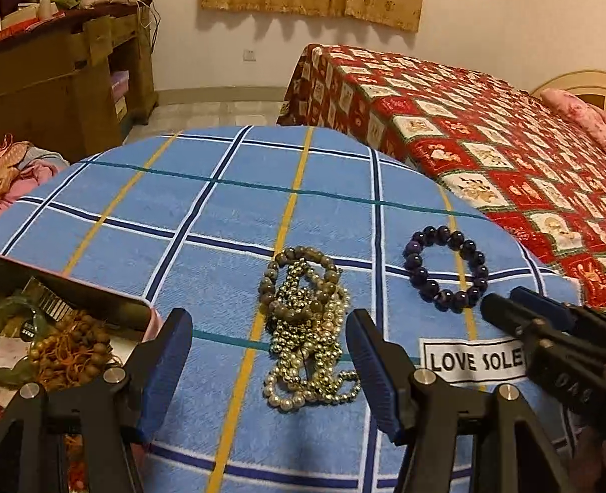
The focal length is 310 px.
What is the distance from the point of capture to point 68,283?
14.0cm

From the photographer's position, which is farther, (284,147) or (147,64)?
(147,64)

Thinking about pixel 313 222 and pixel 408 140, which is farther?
pixel 408 140

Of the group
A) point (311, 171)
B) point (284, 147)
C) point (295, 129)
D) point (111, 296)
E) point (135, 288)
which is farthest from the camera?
point (295, 129)

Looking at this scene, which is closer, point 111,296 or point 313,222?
point 111,296

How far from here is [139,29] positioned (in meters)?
1.226

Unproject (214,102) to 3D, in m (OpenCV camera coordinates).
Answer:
(-0.606, -1.014, 1.947)

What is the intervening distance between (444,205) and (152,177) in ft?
0.980

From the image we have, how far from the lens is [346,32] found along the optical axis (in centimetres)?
175.4

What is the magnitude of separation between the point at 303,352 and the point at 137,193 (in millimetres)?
211

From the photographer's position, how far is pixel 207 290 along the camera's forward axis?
0.204 metres

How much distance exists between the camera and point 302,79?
1.200 m

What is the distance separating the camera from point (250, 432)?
0.144 meters

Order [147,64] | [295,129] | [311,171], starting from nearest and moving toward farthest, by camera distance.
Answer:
[311,171]
[295,129]
[147,64]

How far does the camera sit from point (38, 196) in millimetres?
231

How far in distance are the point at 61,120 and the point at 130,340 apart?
1.077 metres

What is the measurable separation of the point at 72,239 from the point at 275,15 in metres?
2.042

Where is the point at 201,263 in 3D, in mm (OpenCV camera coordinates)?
(-74, 13, 219)

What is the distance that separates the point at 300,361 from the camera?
0.557 feet

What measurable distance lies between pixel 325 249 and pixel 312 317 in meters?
0.073

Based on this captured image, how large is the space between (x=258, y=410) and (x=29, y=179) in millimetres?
1109

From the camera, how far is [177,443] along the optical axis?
0.131 m

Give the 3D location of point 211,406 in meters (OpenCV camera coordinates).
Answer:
(-0.048, 0.090, 0.150)
